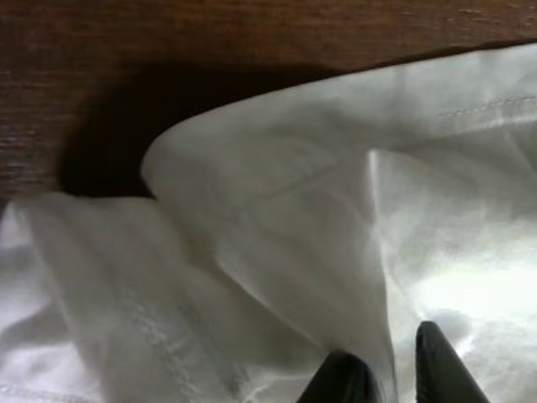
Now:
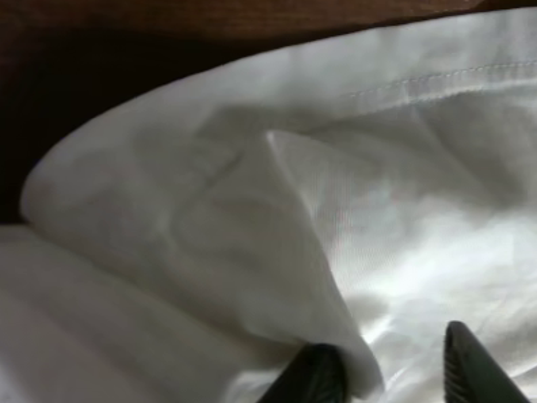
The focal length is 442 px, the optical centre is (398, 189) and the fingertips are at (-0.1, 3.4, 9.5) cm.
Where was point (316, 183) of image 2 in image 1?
[416, 199]
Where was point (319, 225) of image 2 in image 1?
[413, 239]
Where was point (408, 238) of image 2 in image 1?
[499, 259]
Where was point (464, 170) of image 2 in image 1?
out of view
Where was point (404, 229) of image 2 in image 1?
[496, 250]
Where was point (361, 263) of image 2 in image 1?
[450, 281]
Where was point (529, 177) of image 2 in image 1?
out of view
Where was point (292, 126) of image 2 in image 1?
[391, 143]
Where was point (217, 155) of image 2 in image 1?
[318, 159]
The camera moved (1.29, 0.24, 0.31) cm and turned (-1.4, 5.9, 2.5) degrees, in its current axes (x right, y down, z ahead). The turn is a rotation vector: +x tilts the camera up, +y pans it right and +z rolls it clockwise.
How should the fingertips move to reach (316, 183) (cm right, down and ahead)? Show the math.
Same point in image 1: (416, 199)
Lens distortion: small
Corrected for the turn = (416, 199) rotated by (1.4, -5.9, -2.5) degrees = (371, 188)
Disparity in x = 371 - 316 = 55 px
Pixels from centre = 371 - 398 = -27 px
Depth = (focal length * move right - pixels from centre * move ahead) / disparity = (442 * 1.29 - (-27) * 0.31) / 55 = (570.18 - (-8.37)) / 55 = 578.55 / 55 = 10.5 cm
Right of the camera = (x - centre x) * depth / focal length = (316 - 398) * 10.5 / 442 = -1.9 cm
Down from the camera = (y - centre y) * depth / focal length = (183 - 189) * 10.5 / 442 = -0.1 cm
From the fingertips = (right, down, depth) - fingertips = (-1.9, -0.1, 10.5) - (-0.1, 3.4, 9.5) = (-1.8, -3.5, 1.0) cm
Would the fingertips close on that exact spot? no
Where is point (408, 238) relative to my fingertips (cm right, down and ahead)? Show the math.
Same point in image 1: (499, 259)
Lens distortion: small
Corrected for the turn = (499, 259) rotated by (1.4, -5.9, -2.5) degrees = (454, 243)
Disparity in x = 454 - 408 = 46 px
Pixels from centre = 454 - 398 = 56 px
Depth = (focal length * move right - pixels from centre * move ahead) / disparity = (442 * 1.29 - 56 * 0.31) / 46 = (570.18 - 17.36) / 46 = 552.82 / 46 = 12.0 cm
Right of the camera = (x - centre x) * depth / focal length = (408 - 398) * 12.0 / 442 = 0.3 cm
Down from the camera = (y - centre y) * depth / focal length = (238 - 189) * 12.0 / 442 = 1.3 cm
From the fingertips = (right, down, depth) - fingertips = (0.3, 1.3, 12.0) - (-0.1, 3.4, 9.5) = (0.4, -2.1, 2.5) cm
Would the fingertips close on that exact spot? no
